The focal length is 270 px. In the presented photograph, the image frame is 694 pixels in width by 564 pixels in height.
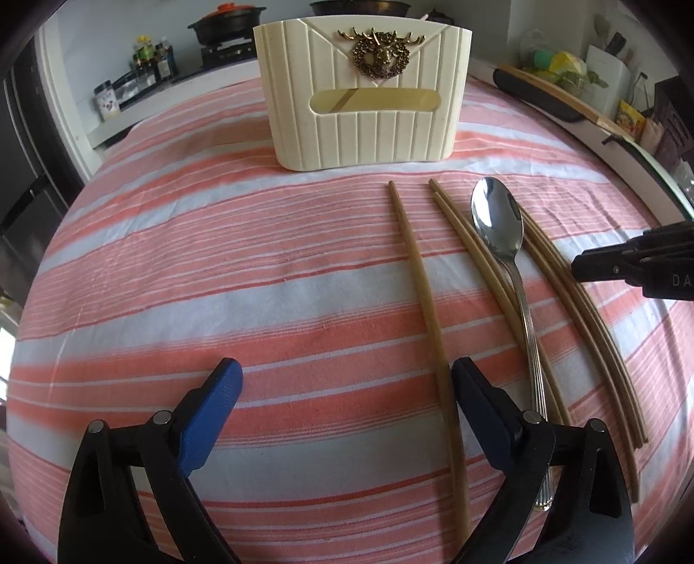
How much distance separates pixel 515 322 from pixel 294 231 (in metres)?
0.138

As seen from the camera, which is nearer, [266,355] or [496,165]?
[266,355]

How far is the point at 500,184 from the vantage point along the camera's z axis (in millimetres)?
158

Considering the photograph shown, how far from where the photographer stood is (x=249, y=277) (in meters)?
0.142

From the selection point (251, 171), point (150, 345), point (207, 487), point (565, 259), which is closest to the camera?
point (207, 487)

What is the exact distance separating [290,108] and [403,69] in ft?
0.275

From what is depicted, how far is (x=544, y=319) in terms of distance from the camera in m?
0.122

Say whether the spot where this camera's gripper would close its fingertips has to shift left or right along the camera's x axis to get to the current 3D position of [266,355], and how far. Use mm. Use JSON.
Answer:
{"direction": "left", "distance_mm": 36}

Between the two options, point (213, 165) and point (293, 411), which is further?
point (213, 165)

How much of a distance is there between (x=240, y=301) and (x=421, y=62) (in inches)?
7.74

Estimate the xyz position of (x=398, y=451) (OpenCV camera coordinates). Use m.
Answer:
(0.022, 0.066, 0.092)

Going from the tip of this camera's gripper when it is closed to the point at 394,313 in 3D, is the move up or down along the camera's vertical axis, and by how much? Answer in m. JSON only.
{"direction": "up", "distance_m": 0.022}

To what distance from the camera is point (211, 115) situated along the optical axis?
1.046ft

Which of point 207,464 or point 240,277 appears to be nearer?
point 207,464

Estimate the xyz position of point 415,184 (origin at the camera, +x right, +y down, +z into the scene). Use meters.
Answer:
(0.053, -0.077, 0.186)

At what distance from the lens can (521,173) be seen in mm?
204

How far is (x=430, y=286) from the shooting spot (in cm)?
13.6

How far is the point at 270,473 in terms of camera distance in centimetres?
8.7

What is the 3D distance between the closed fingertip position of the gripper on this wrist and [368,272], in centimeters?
4.6

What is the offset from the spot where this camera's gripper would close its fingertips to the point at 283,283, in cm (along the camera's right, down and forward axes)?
(-3.2, -3.7, 0.9)

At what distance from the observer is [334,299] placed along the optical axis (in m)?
0.134

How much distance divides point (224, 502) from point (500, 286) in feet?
0.571

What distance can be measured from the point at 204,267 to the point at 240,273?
2.6 cm

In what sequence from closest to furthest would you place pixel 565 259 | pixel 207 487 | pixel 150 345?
pixel 207 487 < pixel 150 345 < pixel 565 259

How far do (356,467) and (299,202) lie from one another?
0.160 meters

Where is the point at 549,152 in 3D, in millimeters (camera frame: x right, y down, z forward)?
(273, -180, 244)

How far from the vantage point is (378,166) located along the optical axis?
0.198 meters
